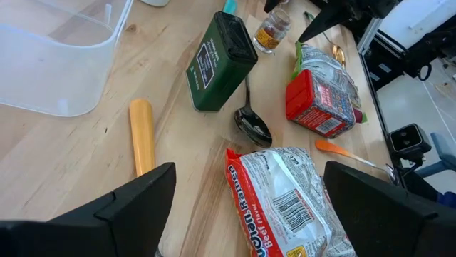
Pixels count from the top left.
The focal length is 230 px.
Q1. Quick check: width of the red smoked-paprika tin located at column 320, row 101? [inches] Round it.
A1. 3 in

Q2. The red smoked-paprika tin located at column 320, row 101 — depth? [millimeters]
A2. 293 mm

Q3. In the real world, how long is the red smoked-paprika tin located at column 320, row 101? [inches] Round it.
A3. 4 in

